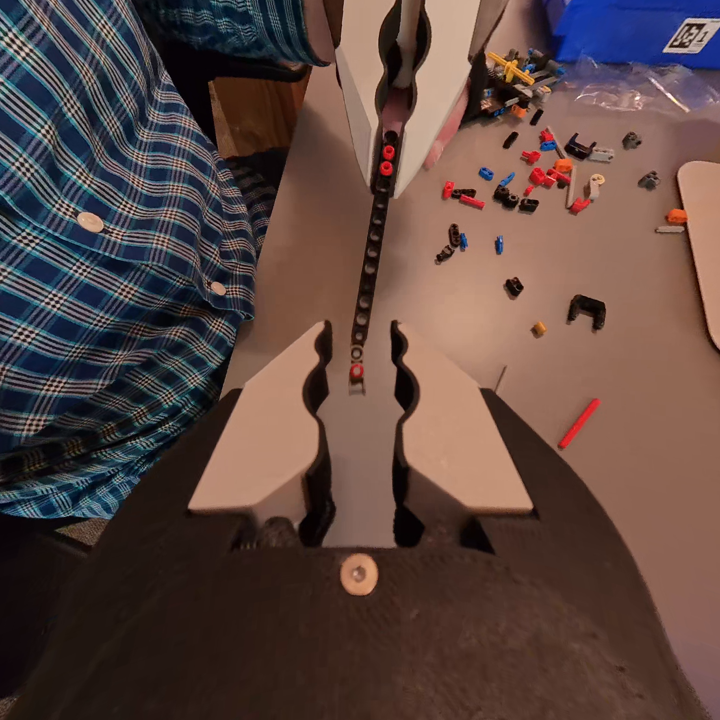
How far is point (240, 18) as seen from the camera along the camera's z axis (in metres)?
0.260

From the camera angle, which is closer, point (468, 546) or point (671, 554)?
point (468, 546)

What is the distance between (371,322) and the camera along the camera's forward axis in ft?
0.845

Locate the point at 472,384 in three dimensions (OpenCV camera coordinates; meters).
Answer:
(0.034, 0.007, 0.096)

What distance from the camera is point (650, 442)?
8.84 inches

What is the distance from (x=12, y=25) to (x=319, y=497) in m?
0.216

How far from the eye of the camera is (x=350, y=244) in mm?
284

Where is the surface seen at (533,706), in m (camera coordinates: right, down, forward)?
(0.021, 0.041, 0.039)

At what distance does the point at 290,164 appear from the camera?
1.042ft

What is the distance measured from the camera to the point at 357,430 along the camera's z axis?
0.747 ft

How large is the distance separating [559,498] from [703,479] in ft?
0.824

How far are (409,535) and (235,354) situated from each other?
17.9cm

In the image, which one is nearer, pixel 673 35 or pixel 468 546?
pixel 468 546

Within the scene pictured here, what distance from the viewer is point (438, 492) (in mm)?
67

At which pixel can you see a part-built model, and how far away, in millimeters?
[512,83], 344 millimeters

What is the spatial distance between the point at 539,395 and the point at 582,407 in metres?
0.032

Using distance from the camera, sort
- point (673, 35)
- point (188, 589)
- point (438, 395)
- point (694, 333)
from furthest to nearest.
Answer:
point (673, 35)
point (694, 333)
point (438, 395)
point (188, 589)

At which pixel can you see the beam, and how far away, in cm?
(372, 246), 14.8 cm

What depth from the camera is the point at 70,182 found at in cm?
15.2
